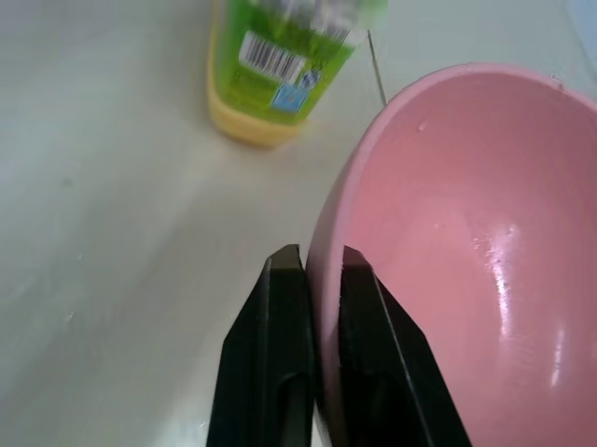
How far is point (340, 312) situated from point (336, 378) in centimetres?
1.1

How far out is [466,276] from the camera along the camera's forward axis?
0.14 metres

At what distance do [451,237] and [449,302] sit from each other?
0.03 m

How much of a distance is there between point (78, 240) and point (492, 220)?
19.7 centimetres

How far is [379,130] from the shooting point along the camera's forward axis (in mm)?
76

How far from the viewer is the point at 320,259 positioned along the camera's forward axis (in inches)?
2.78

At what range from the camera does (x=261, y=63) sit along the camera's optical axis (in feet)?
0.56

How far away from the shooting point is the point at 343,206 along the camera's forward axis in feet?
0.23

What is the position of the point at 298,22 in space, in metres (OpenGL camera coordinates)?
(0.002, 0.084, -0.152)

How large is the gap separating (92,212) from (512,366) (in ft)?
0.69

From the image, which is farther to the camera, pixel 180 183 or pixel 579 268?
pixel 180 183

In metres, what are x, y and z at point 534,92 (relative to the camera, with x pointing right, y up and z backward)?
(0.069, 0.038, -0.105)

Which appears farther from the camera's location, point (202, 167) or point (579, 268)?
point (202, 167)

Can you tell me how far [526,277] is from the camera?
0.492 ft

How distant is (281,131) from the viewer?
0.21 metres

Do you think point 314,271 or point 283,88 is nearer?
point 314,271

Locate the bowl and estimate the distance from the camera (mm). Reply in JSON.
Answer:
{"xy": [466, 243], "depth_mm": 144}

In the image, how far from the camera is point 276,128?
209 mm
